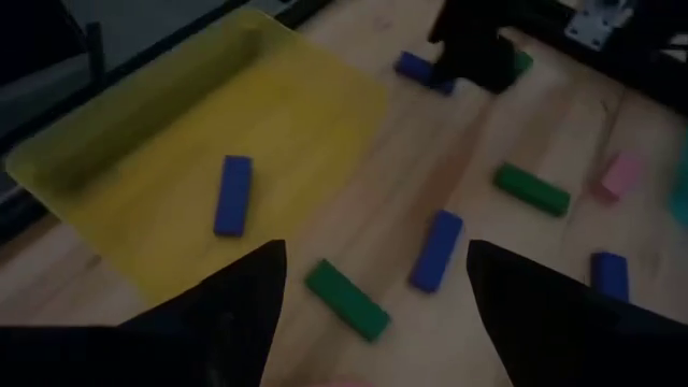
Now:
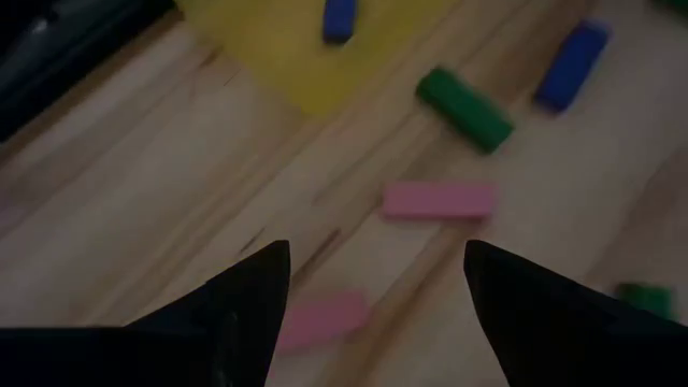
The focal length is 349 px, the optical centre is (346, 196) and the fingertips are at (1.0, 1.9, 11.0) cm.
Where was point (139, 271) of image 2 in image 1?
out of view
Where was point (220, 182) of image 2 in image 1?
out of view
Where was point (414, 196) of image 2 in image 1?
out of view
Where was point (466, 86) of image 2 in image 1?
[347, 280]
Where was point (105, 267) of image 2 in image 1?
out of view
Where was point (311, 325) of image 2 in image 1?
out of view
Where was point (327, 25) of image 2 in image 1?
[217, 223]
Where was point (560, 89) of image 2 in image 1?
[429, 275]
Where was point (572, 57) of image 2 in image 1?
[436, 244]
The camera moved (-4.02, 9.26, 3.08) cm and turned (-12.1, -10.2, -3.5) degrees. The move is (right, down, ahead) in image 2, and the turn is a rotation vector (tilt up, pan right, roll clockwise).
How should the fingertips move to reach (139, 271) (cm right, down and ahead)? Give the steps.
Same point in image 1: out of view, so can't triangulate
Depth by eye ~ 24.6 cm
Right of the camera ~ -14.8 cm
Down from the camera ~ 5.3 cm
Offset = (right, down, depth) - fingertips = (-14.8, 5.3, 24.6) - (1.0, 1.9, 11.0) = (-15.8, 3.4, 13.6) cm
If I closed now, would that point be between the fingertips? no
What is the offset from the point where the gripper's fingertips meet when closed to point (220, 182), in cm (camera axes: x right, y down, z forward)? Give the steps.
Same point in image 1: out of view, so can't triangulate
Depth by eye ~ 26.3 cm
Right of the camera = (x - centre x) * depth / focal length = (220 - 346) * 26.3 / 349 = -9.5 cm
Down from the camera = (y - centre y) * depth / focal length = (182 - 196) * 26.3 / 349 = -1.1 cm
Offset = (right, down, depth) - fingertips = (-9.5, -1.1, 26.3) - (1.0, 1.9, 11.0) = (-10.5, -3.0, 15.3) cm
If I closed now, would that point be between the fingertips? no
